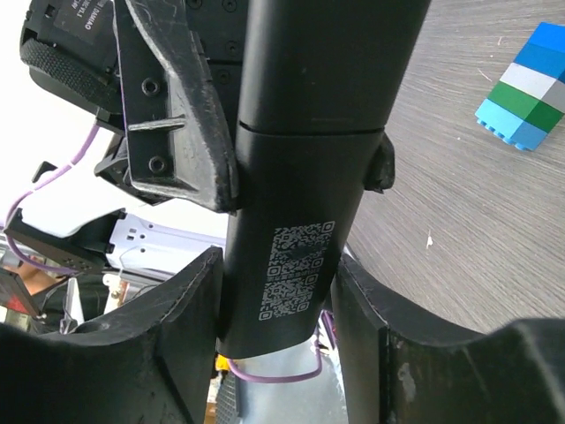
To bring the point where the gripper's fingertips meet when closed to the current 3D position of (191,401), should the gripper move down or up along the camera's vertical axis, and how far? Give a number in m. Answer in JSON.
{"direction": "down", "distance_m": 0.029}

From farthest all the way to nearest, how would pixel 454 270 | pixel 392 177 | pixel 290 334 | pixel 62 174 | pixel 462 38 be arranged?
pixel 462 38, pixel 454 270, pixel 62 174, pixel 290 334, pixel 392 177

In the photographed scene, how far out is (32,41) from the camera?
0.670 feet

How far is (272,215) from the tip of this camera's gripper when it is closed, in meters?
0.052

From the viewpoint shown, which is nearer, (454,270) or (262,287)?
(262,287)

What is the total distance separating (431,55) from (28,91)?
671mm

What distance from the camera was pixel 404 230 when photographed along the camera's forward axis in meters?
0.496

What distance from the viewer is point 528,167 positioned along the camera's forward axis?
0.349m

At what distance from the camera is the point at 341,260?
0.408 feet

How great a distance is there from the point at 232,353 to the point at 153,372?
67mm

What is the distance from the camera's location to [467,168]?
42.3 cm

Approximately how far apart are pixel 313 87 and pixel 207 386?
3.52 inches

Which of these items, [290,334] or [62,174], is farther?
[62,174]

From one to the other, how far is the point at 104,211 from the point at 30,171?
464mm

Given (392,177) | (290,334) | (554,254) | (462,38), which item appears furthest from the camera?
(462,38)

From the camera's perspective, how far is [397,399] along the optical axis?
63 mm

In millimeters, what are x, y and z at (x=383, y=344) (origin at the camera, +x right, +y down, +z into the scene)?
(19, 25, 70)

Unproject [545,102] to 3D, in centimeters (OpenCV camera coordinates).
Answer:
(22.6, -9.4, 32.4)

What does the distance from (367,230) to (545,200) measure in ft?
0.910

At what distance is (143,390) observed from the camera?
6.3 cm

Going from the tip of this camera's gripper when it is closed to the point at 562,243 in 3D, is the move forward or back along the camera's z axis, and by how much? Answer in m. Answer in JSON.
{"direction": "forward", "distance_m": 0.148}

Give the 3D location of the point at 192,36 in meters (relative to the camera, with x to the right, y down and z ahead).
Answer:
(-0.028, -0.055, 0.120)

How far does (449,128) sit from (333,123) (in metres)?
0.440

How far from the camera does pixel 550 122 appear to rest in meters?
0.334

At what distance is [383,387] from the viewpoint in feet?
0.232

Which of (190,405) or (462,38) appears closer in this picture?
(190,405)

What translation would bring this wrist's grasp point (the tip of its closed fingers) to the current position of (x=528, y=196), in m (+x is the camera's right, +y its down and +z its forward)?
(0.224, -0.031, 0.190)
